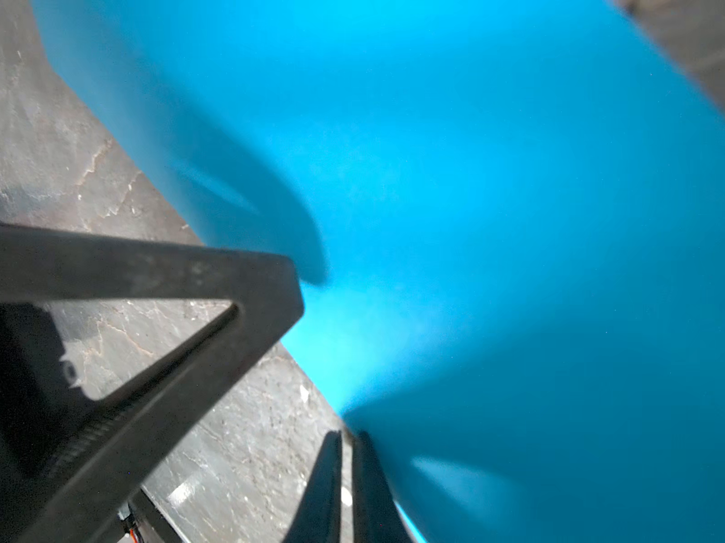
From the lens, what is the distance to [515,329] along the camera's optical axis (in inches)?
2.43

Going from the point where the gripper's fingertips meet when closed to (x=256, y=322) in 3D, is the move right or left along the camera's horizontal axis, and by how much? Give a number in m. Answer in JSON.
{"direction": "left", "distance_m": 0.019}

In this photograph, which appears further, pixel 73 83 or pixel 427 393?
pixel 73 83

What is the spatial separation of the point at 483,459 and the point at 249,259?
0.231ft

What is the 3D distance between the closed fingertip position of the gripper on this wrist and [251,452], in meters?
0.07

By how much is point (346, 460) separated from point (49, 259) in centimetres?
9.3

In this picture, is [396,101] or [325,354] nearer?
[396,101]

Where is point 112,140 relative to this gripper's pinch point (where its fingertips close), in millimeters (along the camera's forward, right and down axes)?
(28, -98, -102)

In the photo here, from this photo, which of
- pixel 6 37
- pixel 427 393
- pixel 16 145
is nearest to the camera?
pixel 427 393

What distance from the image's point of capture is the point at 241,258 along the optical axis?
6.5 cm

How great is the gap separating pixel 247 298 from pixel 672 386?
0.08 m

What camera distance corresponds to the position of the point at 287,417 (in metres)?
0.11

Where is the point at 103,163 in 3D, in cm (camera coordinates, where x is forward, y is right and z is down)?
(13.2, -11.7, -4.6)

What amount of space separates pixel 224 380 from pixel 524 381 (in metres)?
0.06

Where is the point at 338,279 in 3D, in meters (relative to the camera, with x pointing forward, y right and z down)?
(0.080, -0.007, 0.002)

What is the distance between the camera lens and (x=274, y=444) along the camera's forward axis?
12.4 centimetres

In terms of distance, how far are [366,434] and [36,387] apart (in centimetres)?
8.1

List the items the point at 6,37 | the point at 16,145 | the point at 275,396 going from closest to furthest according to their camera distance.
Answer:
1. the point at 275,396
2. the point at 6,37
3. the point at 16,145

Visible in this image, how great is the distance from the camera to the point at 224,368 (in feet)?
0.21

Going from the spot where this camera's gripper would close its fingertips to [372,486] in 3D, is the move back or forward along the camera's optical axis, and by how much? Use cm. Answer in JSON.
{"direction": "back", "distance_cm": 2.5}

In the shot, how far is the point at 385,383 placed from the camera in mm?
83

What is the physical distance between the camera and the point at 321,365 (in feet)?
0.31

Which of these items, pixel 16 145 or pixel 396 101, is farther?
pixel 16 145

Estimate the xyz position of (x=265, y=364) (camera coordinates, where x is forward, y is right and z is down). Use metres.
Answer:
(0.111, -0.036, 0.032)

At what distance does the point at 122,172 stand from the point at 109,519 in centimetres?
12.4

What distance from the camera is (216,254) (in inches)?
2.43

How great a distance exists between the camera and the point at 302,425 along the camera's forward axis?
0.360ft
